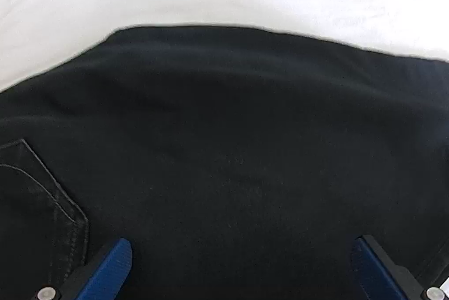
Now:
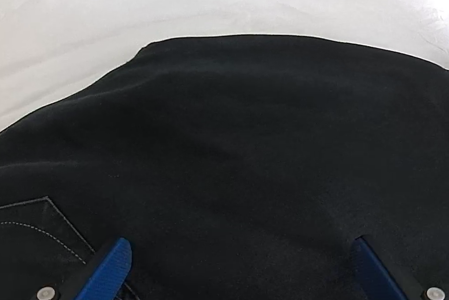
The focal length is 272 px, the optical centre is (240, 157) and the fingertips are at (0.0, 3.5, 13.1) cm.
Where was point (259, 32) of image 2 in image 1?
[209, 23]
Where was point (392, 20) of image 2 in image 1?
[336, 16]
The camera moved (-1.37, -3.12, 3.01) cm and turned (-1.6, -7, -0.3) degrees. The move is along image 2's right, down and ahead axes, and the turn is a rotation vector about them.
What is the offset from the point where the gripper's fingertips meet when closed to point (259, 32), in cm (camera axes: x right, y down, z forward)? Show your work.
In image 1: (209, 23)
Lens distortion: too large to triangulate
Depth: about 19.8 cm
Right of the camera: about 1.5 cm
Down from the camera: about -9.9 cm
Offset = (right, down, depth) - fingertips = (1.5, -9.9, 19.8) - (0.0, 3.5, 13.1) = (1.5, -13.4, 6.7) cm
Would closing now pinch that exact spot? no
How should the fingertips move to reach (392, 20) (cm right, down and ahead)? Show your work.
In image 1: (336, 16)
Lens distortion: too large to triangulate
Depth: about 23.3 cm
Right of the camera: about 16.5 cm
Down from the camera: about -14.8 cm
Offset = (right, down, depth) - fingertips = (16.5, -14.8, 23.3) - (0.0, 3.5, 13.1) = (16.5, -18.3, 10.2) cm
Would closing now pinch that exact spot? no
